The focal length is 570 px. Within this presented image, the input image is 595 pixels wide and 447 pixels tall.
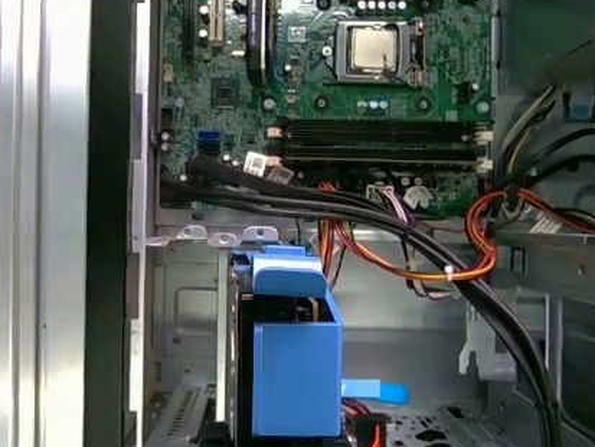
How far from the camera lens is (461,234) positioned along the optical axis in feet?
1.395

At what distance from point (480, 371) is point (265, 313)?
0.294 metres

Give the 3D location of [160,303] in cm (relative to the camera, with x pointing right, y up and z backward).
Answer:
(-10.5, -6.1, -42.7)

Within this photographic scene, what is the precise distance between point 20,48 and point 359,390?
0.365 meters

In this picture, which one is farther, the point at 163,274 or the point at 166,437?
the point at 163,274

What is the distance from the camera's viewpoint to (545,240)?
0.344 meters

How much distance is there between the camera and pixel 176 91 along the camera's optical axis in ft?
1.358

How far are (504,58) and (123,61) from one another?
29.2 centimetres

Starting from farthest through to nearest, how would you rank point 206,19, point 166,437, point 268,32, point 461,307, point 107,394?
point 461,307
point 206,19
point 268,32
point 166,437
point 107,394

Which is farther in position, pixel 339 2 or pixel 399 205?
pixel 339 2

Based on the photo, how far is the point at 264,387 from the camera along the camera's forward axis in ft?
0.407

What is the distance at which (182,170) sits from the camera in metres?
0.413

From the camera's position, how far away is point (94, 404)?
0.848 feet

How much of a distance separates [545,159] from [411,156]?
10.8 cm

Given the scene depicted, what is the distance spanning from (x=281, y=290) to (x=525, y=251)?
286 mm

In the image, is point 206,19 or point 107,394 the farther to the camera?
point 206,19

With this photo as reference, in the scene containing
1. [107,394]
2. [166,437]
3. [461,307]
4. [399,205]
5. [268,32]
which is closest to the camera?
[107,394]

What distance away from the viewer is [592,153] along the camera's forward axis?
44.6 cm

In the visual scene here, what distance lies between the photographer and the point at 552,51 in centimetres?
36.1

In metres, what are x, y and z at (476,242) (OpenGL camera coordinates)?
(0.116, -0.013, -0.385)

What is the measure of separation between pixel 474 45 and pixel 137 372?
1.087ft

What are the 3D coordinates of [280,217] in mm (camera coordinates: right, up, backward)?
(-11, 4, -349)

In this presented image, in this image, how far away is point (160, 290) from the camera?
42.7 centimetres
